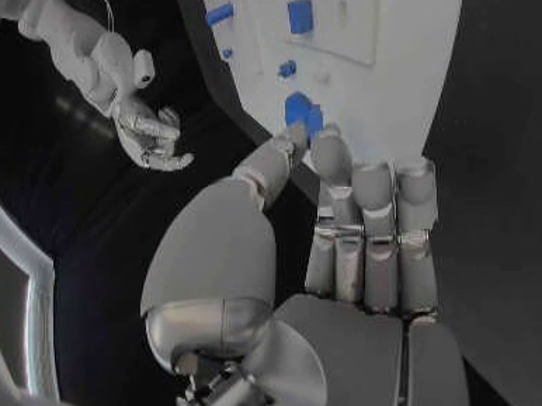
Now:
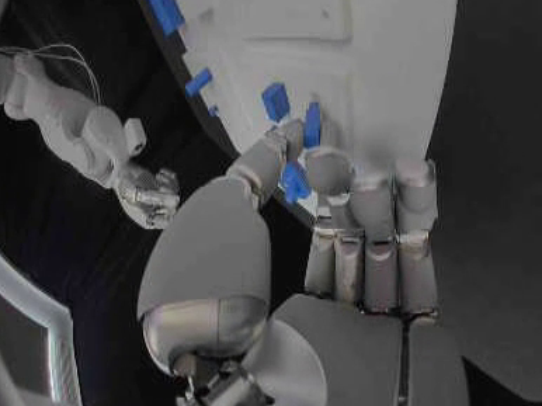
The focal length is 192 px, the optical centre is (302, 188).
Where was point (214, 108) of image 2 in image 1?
[227, 52]
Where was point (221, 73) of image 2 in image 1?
[243, 8]
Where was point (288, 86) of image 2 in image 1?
[314, 3]
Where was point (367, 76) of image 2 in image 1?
out of view
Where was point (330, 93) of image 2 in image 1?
[358, 1]
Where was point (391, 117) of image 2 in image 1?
[417, 27]
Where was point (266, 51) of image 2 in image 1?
out of view
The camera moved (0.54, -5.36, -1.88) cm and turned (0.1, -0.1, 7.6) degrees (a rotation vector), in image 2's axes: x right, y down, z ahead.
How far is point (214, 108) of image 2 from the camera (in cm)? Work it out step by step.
Match in image 1: (227, 52)
Lens distortion: too large to triangulate
Estimated depth ≈ 28.7 cm
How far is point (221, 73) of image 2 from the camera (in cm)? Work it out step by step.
Match in image 1: (243, 8)
Lens distortion: too large to triangulate
Estimated depth ≈ 20.9 cm
